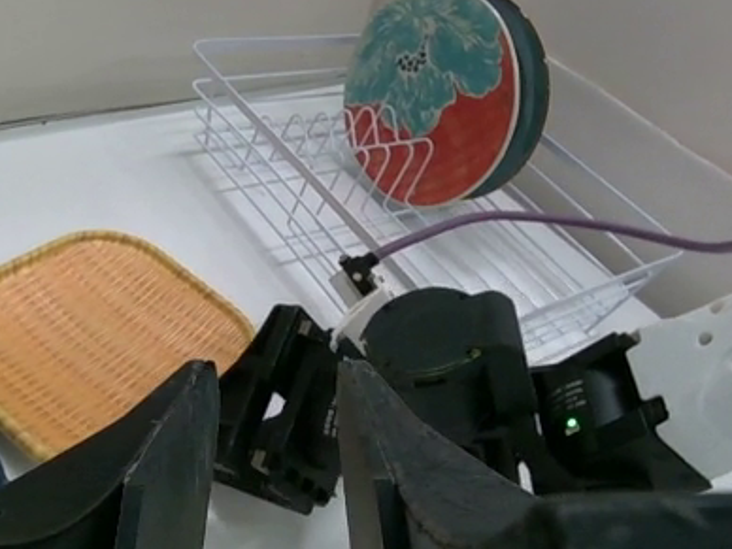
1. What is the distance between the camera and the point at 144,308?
approximately 562 mm
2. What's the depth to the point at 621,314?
approximately 802 mm
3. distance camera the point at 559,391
approximately 375 mm
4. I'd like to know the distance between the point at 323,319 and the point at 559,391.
approximately 295 mm
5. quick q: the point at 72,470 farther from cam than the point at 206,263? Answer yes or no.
no
